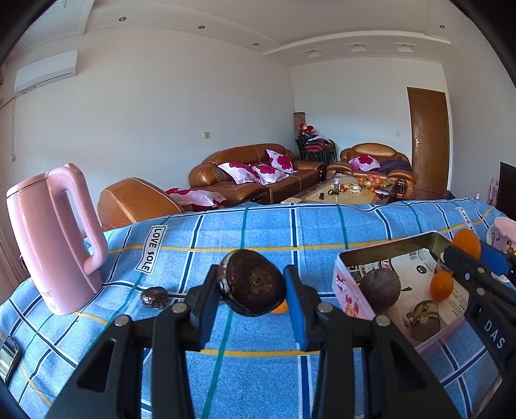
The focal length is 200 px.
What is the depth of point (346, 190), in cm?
164.1
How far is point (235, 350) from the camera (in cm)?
16.1
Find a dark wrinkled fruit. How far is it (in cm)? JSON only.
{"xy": [153, 297], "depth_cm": 20.8}
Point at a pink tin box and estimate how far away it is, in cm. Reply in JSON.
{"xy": [346, 289], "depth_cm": 17.9}
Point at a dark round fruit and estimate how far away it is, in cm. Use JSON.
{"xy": [380, 285], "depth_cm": 16.0}
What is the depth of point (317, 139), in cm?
349.3
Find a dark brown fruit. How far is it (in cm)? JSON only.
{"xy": [253, 286], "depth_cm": 9.8}
